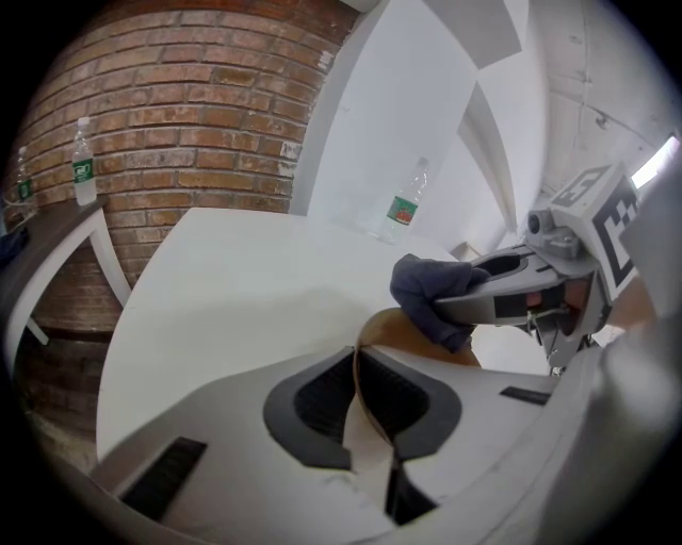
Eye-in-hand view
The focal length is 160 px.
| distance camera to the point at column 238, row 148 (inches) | 12.7 |
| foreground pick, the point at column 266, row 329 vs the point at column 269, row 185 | point at column 266, row 329 |
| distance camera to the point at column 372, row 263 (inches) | 11.4 |
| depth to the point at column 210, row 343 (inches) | 3.7 |
